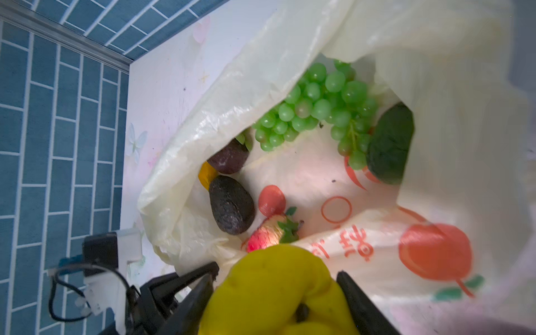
The dark green fruit @ (231, 200) has a width of 5.6 centimetres.
Looking through the camera, the dark green fruit @ (231, 200) is about 24.6 centimetres away.
